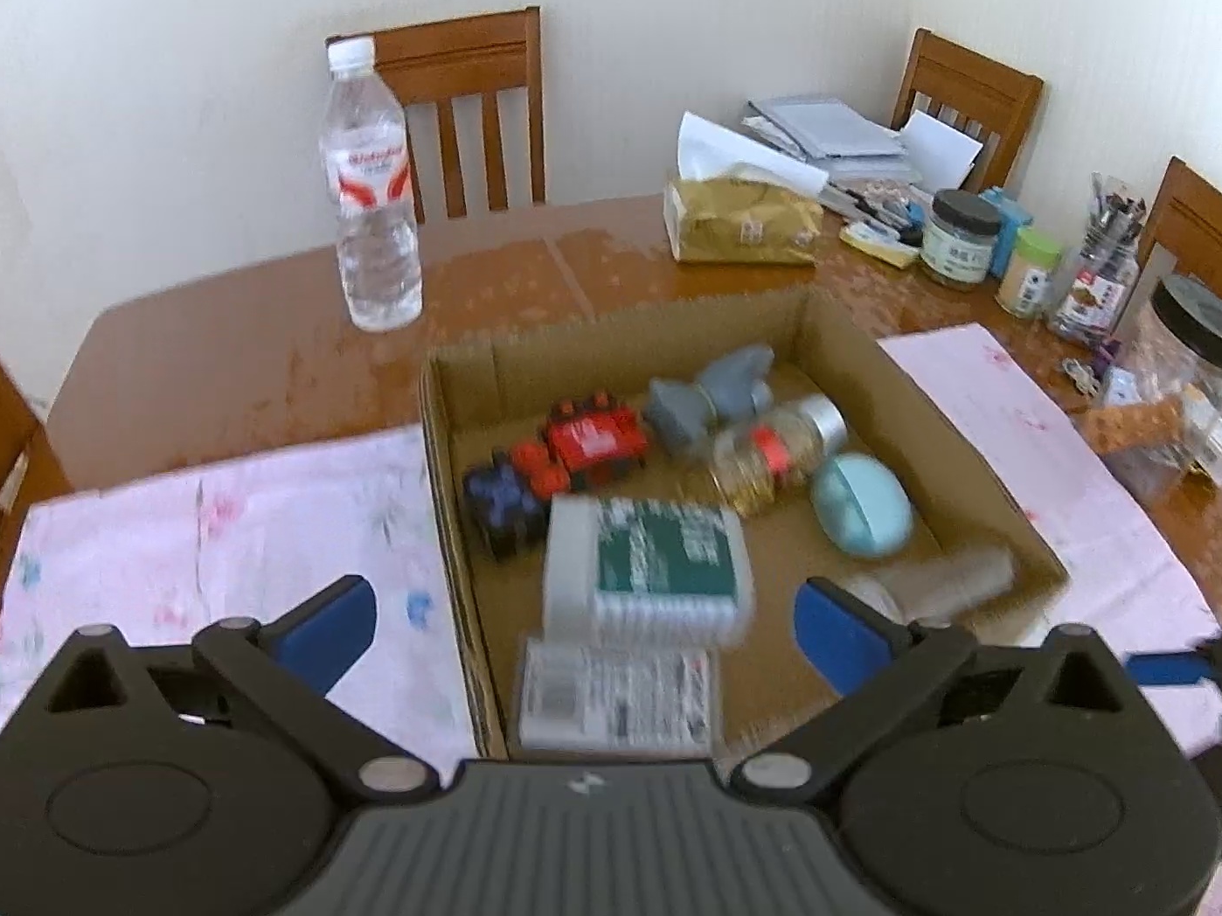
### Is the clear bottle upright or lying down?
Upright

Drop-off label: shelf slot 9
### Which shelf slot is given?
The label gives shelf slot 9.

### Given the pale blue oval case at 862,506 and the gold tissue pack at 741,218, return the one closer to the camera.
The pale blue oval case.

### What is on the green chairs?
The chairs are brown, not green.

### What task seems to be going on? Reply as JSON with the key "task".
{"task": "picking up or placing items in a cardboard box"}

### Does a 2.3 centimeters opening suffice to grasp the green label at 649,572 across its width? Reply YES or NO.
NO.

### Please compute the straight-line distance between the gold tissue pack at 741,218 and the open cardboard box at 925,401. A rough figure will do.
27 centimeters.

